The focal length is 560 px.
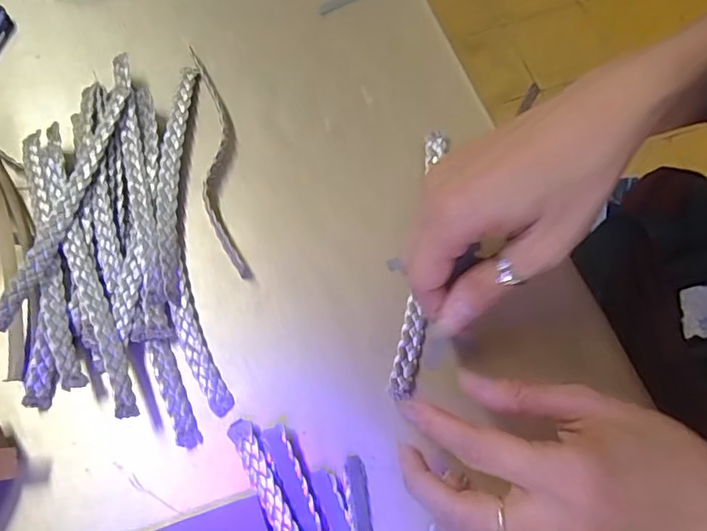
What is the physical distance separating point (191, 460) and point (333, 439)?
7.8cm

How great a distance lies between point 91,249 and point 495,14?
1.236m

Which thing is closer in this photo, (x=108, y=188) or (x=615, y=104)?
(x=615, y=104)

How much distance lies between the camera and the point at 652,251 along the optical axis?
0.374 meters

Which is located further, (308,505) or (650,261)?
(650,261)

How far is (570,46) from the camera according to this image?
1.335 metres

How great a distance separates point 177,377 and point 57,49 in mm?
255

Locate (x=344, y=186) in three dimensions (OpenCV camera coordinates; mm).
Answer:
(-7, -50, 362)

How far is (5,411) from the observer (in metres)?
0.289

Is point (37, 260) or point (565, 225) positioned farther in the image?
point (37, 260)

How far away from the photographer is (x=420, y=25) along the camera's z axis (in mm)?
398

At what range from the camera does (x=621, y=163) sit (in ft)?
0.815

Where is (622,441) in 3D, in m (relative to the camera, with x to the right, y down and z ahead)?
(0.110, 0.074, 0.240)

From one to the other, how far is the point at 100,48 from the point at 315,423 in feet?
0.980

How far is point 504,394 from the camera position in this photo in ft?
0.854

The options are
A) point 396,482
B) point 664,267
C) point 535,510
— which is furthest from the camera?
point 664,267

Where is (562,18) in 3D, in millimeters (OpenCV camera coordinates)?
(462, -552, 1348)

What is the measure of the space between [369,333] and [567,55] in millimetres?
1226

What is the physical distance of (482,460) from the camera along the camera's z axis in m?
0.235

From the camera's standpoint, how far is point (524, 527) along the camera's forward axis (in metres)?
0.223

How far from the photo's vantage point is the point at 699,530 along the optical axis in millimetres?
240

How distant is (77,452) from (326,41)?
31.0 centimetres

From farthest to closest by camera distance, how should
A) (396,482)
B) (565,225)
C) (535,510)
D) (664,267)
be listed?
(664,267), (396,482), (565,225), (535,510)
